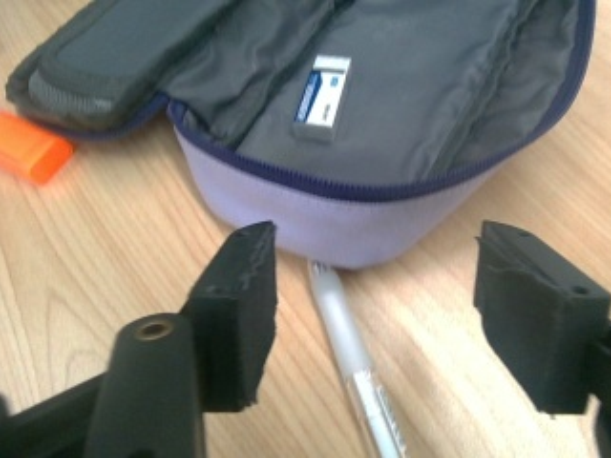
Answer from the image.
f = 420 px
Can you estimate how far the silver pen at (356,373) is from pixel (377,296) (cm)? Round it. Straight line: 3 centimeters.
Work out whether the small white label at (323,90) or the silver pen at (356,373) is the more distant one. That would be the small white label.
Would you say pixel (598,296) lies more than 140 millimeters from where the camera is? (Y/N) N
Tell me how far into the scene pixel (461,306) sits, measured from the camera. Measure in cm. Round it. 16 centimeters from the camera.
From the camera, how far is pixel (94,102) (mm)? Its depth is about 195 millimeters.
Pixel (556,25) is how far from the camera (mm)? The depth is 173 millimeters.
